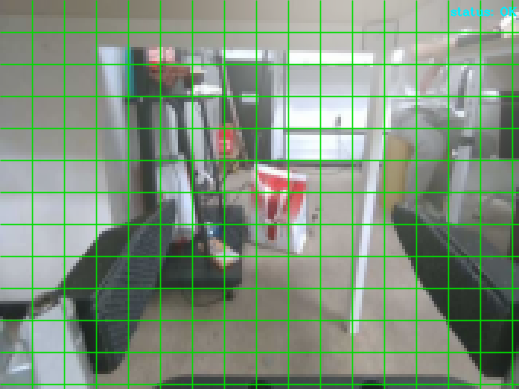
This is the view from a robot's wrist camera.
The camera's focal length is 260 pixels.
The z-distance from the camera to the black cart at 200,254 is 112.7 cm.
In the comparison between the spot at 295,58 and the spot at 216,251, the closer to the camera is the spot at 216,251.
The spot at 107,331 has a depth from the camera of 6.9 cm.
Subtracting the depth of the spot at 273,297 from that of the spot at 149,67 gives -13.8 cm.
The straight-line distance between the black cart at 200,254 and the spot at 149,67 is 58.1 cm.
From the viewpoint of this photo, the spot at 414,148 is 168.6 cm away.
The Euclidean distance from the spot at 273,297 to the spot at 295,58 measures 193.8 cm.
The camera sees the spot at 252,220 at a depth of 139.5 cm.
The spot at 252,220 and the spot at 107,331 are 132.8 cm apart.
